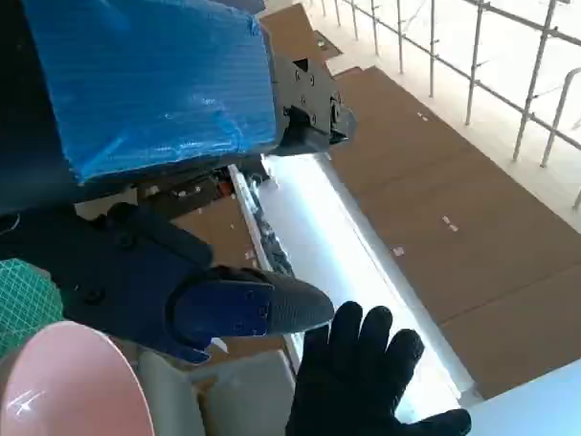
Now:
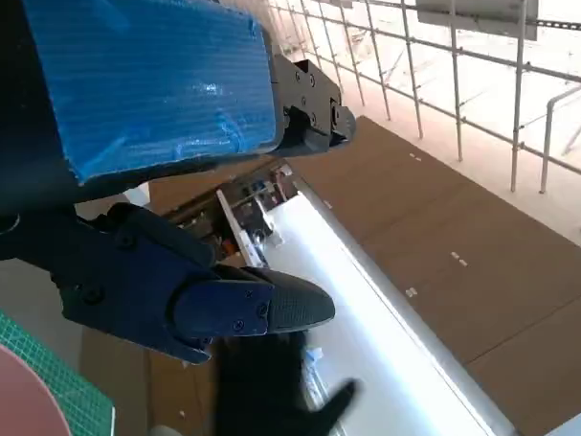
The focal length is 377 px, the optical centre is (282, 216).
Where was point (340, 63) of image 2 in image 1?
[358, 5]
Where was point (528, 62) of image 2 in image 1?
[556, 28]
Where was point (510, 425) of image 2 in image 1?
[471, 381]
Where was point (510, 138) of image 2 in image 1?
[521, 107]
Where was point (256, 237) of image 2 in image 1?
[252, 181]
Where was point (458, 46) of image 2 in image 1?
[485, 1]
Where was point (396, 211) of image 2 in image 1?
[395, 170]
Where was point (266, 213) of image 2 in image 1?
[265, 158]
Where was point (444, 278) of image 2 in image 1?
[433, 241]
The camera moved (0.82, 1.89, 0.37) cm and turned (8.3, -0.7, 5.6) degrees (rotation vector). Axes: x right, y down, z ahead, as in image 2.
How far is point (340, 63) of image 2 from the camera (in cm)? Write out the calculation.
Match in image 1: (358, 5)
Lens distortion: small
Without the rotation = (358, 5) rotated by (-8.3, 0.7, -5.6) degrees = (340, 65)
Disparity in y = 65 − 63 = 2 px, too small to triangulate
Estimated depth ≈ 459.6 cm
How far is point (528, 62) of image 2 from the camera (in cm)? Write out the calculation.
Match in image 1: (556, 28)
Lens distortion: small
Without the rotation = (556, 28) rotated by (-8.3, 0.7, -5.6) degrees = (529, 67)
Disparity in y = 67 − 62 = 5 px, too small to triangulate
Estimated depth ≈ 250.6 cm
